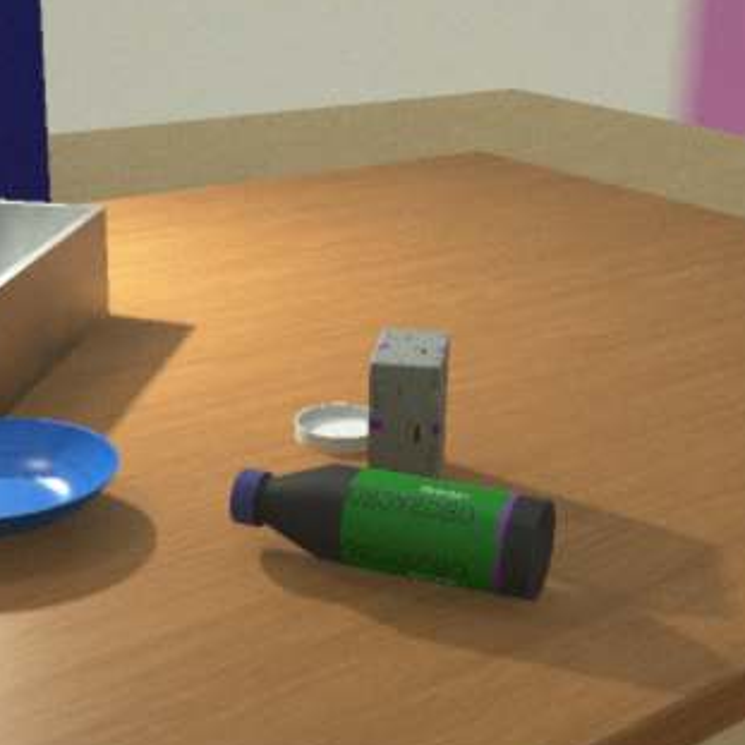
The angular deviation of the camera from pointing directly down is 70 degrees.
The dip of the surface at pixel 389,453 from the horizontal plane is 90 degrees.
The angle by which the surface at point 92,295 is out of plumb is 0 degrees.
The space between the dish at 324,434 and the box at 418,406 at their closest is 11 mm.
